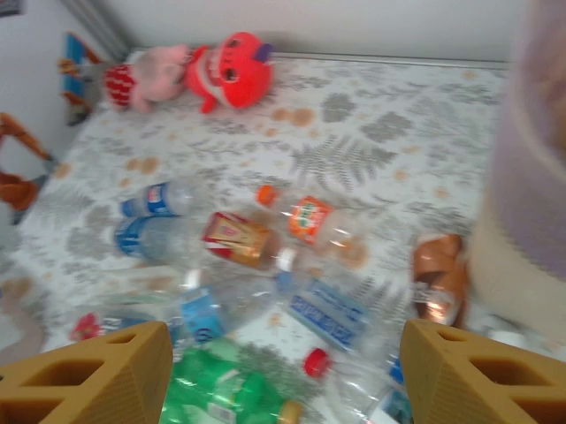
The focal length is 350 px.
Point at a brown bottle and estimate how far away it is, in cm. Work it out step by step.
Pixel: (438, 278)
Opposite edges: (413, 282), (468, 280)
Size in pixels = sqrt((468 - 413)**2 + (282 - 280)**2) = 55 px
Actual size ~ 5.4 cm
Distance from the camera = focal length * actual size / size in pixels = 350 * 5.4 / 55 = 34.4 cm
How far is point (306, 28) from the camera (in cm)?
63.7
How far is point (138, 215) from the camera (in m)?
0.547
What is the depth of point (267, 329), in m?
0.448
